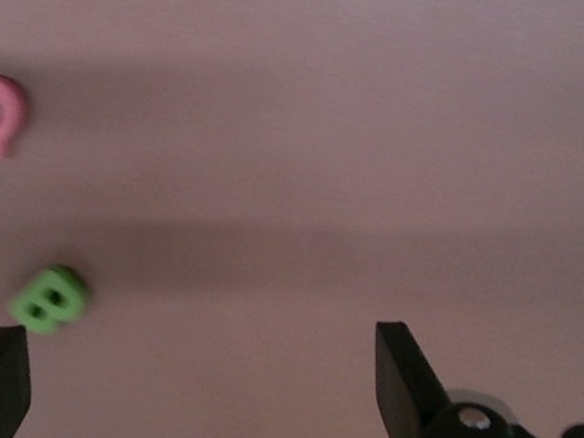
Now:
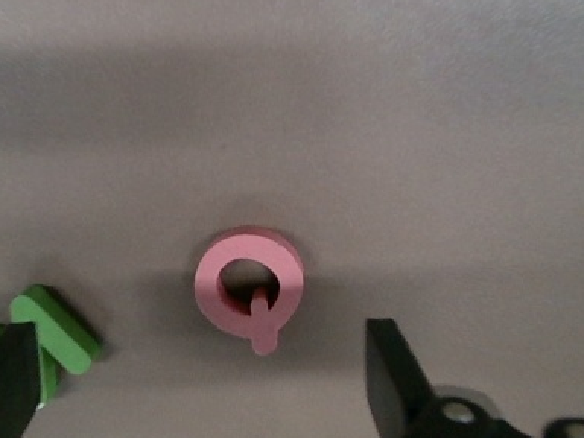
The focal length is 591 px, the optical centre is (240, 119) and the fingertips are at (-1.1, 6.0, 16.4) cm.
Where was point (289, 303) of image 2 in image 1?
[6, 122]
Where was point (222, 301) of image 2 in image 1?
out of view
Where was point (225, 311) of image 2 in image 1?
out of view
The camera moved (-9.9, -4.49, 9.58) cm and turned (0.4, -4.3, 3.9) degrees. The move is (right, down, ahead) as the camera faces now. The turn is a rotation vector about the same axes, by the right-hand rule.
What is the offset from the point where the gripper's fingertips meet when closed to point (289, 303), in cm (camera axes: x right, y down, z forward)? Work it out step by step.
In image 1: (6, 122)
Lens distortion: small
Without the rotation = (6, 122) rotated by (-0.4, 4.3, -3.9) degrees = (57, 140)
Parallax in x = 57 - 289 = -232 px
Pixels from centre = 57 - 240 = -183 px
Depth = (focal length * move right - pixels from centre * move ahead) / parallax = (591 * (-9.9) - (-183) * 9.58) / (-232) = (-5850.9 - (-1753.14)) / (-232) = -4097.76 / (-232) = 17.7 cm
Right of the camera = (x - centre x) * depth / focal length = (289 - 240) * 17.7 / 591 = 1.5 cm
Down from the camera = (y - centre y) * depth / focal length = (303 - 119) * 17.7 / 591 = 5.5 cm
From the fingertips = (right, down, depth) - fingertips = (1.5, 5.5, 17.7) - (-1.1, 6.0, 16.4) = (2.6, -0.5, 1.3) cm
Would the fingertips close on that exact spot? maybe
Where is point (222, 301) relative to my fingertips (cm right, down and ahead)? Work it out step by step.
In image 1: out of view, so can't triangulate
Depth by eye ≈ 17.6 cm
Right of the camera = (x - centre x) * depth / focal length = (222 - 240) * 17.6 / 591 = -0.5 cm
Down from the camera = (y - centre y) * depth / focal length = (301 - 119) * 17.6 / 591 = 5.4 cm
From the fingertips = (right, down, depth) - fingertips = (-0.5, 5.4, 17.6) - (-1.1, 6.0, 16.4) = (0.6, -0.6, 1.2) cm
Would the fingertips close on that exact spot? maybe
